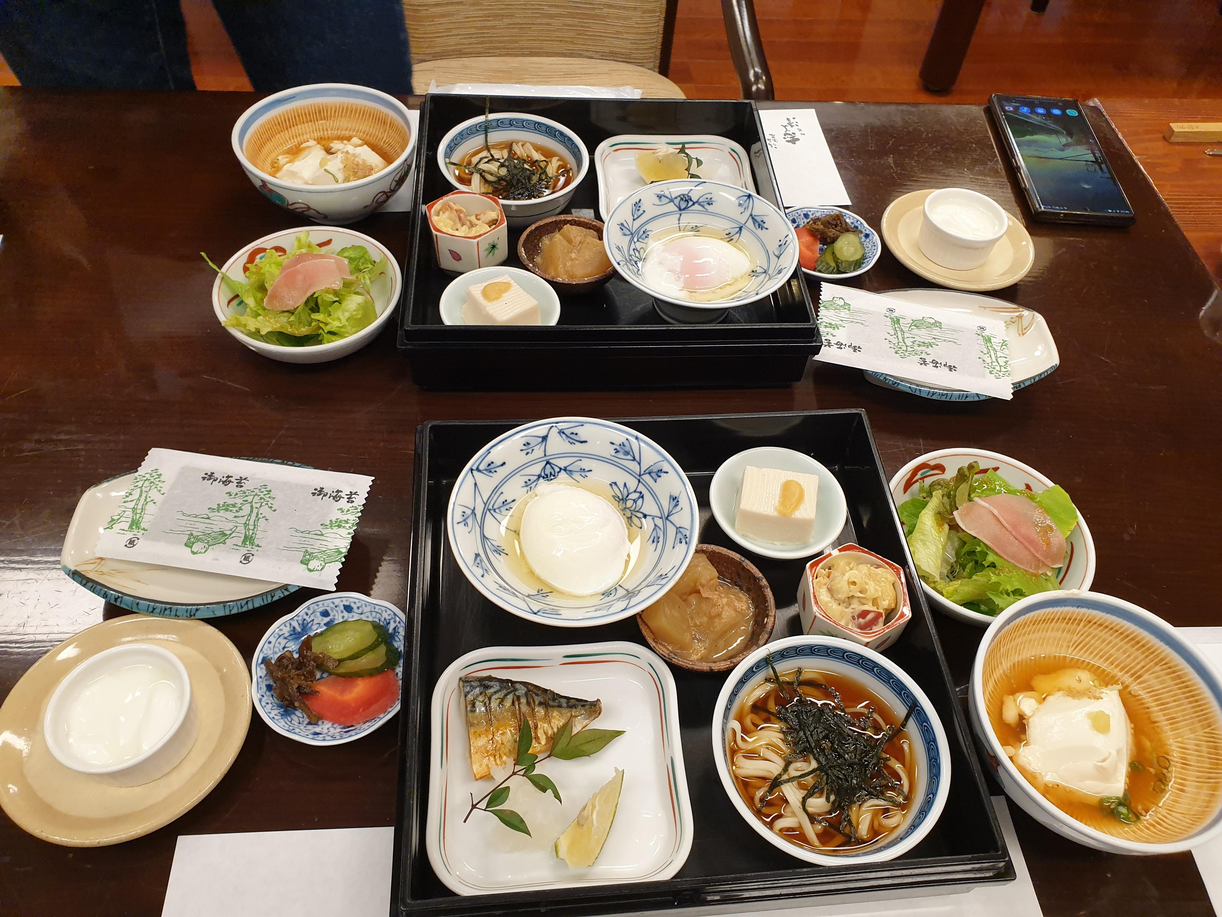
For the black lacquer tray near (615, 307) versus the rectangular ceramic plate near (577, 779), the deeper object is the black lacquer tray.
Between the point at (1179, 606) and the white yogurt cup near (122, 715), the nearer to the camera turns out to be the white yogurt cup near (122, 715).
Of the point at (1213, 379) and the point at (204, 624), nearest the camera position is the point at (204, 624).
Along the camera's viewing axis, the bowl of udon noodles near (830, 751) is 18.2 inches out.
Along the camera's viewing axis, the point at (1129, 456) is 25.0 inches out.
